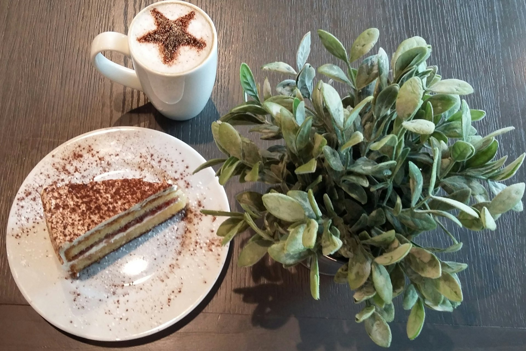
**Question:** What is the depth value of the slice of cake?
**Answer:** Roughly 48.1 centimetres.

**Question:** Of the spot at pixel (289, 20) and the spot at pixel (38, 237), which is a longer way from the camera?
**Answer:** The spot at pixel (289, 20).

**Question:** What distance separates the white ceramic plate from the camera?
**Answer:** Roughly 46.7 centimetres.

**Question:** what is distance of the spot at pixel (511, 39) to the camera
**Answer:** Roughly 56.5 centimetres.

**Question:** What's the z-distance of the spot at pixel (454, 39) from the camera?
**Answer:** Roughly 56.6 centimetres.

